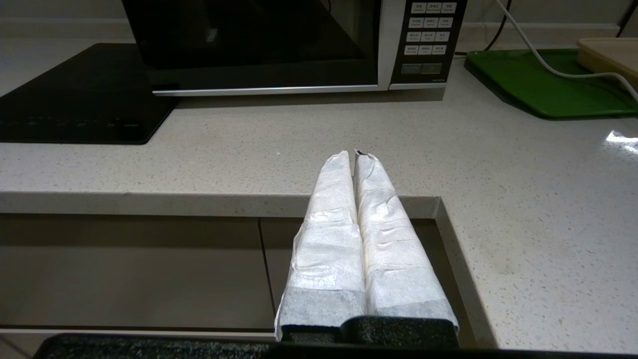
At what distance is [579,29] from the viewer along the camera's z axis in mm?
819

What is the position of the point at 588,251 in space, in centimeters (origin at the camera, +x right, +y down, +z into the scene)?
(27.0, 7.1, 32.0)

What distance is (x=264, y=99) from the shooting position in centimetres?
57.2

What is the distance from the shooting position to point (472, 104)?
22.30 inches

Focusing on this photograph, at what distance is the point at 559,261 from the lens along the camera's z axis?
12.27 inches

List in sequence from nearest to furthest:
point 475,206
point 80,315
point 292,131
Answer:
point 475,206 < point 292,131 < point 80,315

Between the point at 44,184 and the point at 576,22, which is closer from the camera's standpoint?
the point at 44,184

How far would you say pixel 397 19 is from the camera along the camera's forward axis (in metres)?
0.450

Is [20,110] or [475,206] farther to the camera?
[20,110]

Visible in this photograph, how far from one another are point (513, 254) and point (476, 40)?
2.245 feet

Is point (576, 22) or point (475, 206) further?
point (576, 22)

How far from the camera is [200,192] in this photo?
387mm

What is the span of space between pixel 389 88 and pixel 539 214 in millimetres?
296

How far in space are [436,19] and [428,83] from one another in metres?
0.102

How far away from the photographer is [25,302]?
1.929 feet

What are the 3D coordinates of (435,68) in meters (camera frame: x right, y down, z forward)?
(0.187, -0.185, 0.523)

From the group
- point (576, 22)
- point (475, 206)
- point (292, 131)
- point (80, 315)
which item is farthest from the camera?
point (576, 22)

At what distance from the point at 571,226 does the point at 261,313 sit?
508 millimetres

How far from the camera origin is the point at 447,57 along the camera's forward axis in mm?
513

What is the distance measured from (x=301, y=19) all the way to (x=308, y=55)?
5.2 centimetres

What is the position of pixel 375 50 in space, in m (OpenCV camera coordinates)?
(0.084, -0.204, 0.498)

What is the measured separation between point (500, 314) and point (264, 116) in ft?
1.366

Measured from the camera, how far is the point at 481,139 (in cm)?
48.0
